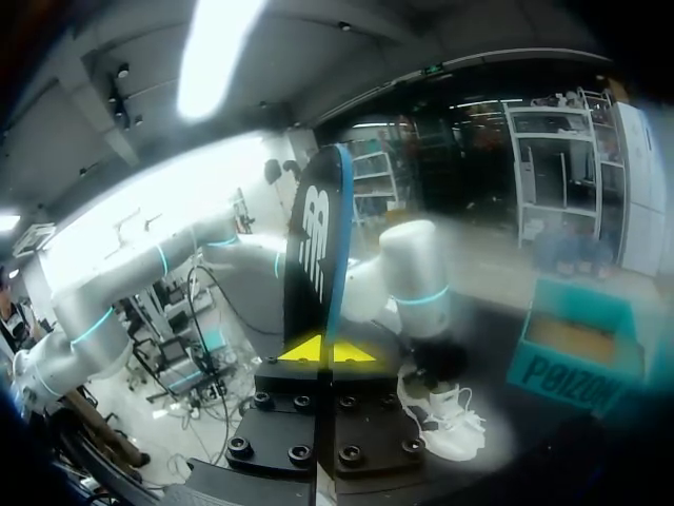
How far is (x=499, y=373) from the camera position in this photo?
39.4cm

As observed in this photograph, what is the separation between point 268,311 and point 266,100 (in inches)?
186.34

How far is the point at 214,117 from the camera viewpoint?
3561 millimetres

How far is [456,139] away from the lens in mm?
3021

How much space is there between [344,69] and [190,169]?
137.52 inches

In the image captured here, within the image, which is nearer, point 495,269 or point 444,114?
point 495,269

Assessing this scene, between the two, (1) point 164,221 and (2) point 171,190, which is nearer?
(1) point 164,221

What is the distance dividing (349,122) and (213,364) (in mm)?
4999

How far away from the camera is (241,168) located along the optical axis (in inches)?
165.58

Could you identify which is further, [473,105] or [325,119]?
[325,119]

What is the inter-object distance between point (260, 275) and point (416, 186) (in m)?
3.344

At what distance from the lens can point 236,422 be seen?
3.803 ft

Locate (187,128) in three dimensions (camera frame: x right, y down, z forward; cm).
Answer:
(-288.8, -258.4, 328.6)

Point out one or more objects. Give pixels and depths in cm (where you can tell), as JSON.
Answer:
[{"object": "sneaker", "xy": [449, 408], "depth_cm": 31.7}, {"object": "insole", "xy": [316, 248]}]

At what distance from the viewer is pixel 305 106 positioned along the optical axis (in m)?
4.289

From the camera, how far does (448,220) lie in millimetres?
3627

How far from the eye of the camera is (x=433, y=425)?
0.296 meters

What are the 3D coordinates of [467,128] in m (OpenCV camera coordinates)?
(2.304, -2.142, 2.767)
